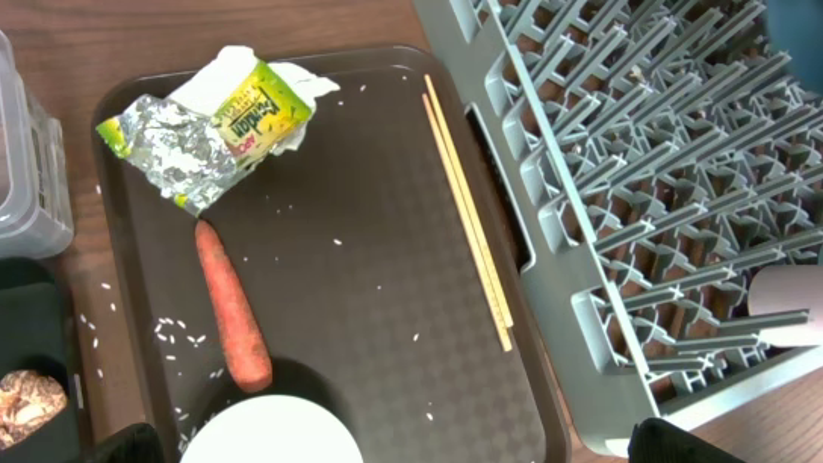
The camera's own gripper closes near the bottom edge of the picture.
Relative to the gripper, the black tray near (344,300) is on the left.
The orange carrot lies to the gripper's left.
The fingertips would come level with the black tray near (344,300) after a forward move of 273 millimetres.
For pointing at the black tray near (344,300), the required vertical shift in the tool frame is down.
